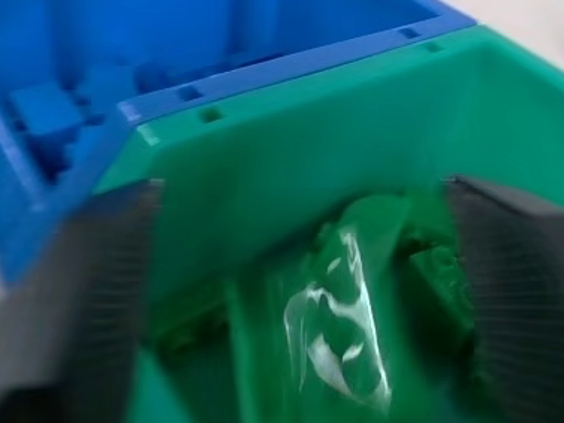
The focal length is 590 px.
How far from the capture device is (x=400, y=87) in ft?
0.642

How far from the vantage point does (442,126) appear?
9.04 inches

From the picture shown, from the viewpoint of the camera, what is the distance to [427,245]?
21.6 centimetres

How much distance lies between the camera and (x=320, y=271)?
0.648 ft

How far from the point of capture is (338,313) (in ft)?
0.623

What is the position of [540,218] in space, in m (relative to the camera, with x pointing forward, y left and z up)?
(0.077, -0.034, -0.001)

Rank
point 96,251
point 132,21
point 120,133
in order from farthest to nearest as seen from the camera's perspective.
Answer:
point 132,21 > point 120,133 > point 96,251

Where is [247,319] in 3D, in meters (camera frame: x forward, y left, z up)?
(0.193, 0.011, -0.034)

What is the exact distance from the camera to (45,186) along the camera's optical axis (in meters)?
0.183

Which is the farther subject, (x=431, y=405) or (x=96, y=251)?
(x=431, y=405)

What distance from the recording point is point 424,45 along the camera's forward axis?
202 mm

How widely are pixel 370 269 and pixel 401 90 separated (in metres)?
0.061

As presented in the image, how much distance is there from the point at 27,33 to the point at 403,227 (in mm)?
168

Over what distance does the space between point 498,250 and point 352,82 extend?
0.358 feet

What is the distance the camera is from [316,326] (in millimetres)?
190

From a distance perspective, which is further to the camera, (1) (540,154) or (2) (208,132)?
(1) (540,154)

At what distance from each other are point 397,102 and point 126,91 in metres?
0.121

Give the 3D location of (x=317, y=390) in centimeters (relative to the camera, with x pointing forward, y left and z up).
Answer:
(18.1, -1.1, -5.3)

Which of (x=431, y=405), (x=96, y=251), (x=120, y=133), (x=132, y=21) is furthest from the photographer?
(x=132, y=21)

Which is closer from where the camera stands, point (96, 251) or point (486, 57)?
point (96, 251)

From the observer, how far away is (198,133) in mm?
154

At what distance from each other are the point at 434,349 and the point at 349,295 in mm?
42
